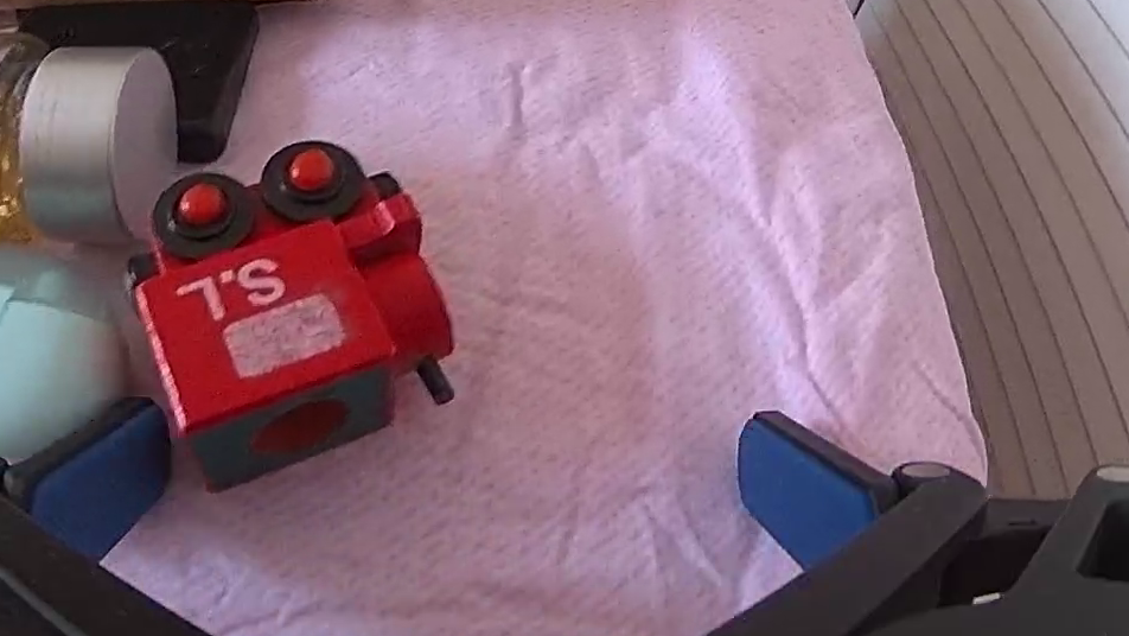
Would the red toy train car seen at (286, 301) be right of centre in a horizontally flipped copy of this image?
Answer:
yes
Is a small rightward camera yaw a good way to centre the red toy train car?
Answer:
no
